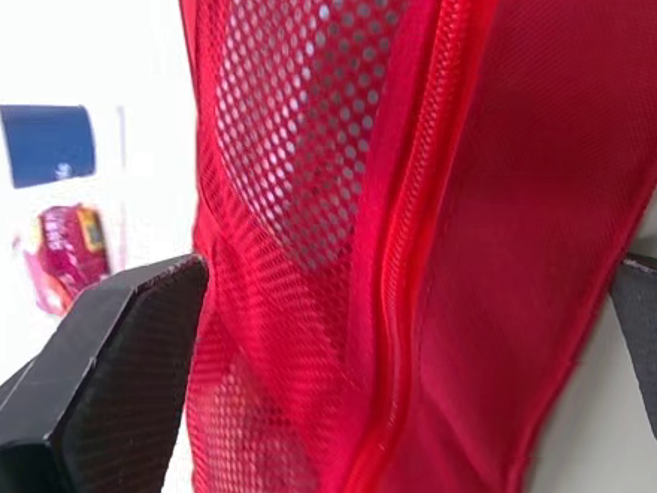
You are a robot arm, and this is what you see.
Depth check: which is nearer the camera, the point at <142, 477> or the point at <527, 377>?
point at <142, 477>
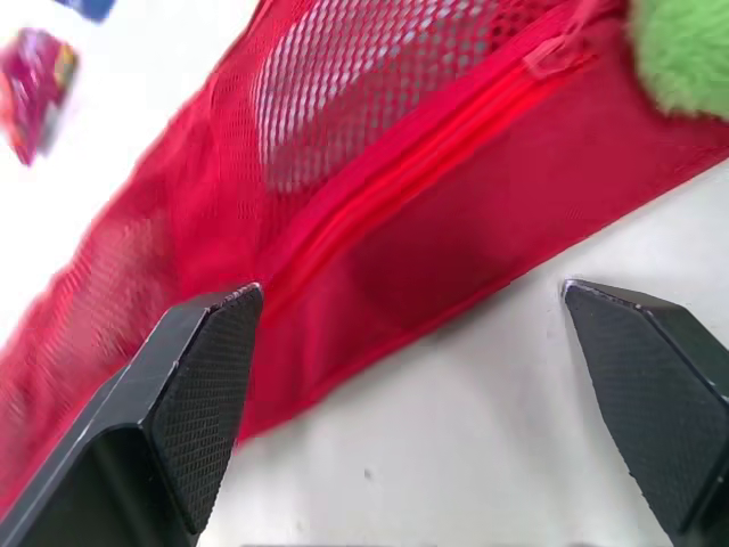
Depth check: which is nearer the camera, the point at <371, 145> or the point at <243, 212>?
point at <371, 145>
